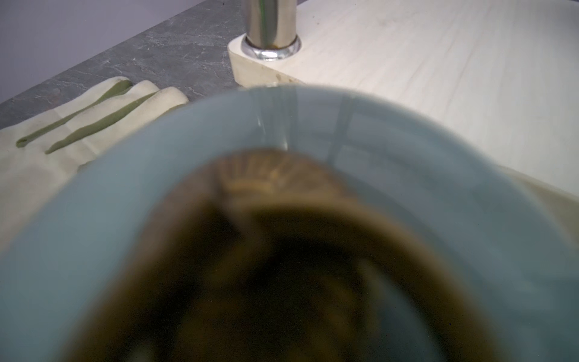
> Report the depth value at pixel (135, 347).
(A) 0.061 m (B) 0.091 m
A
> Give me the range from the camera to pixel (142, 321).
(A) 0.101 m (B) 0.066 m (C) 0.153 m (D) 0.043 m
B
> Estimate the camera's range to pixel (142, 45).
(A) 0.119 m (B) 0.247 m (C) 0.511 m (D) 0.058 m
B
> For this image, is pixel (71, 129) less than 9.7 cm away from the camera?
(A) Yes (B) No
B
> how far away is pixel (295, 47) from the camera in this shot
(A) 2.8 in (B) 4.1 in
B
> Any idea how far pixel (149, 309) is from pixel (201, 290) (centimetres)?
1.7 cm.
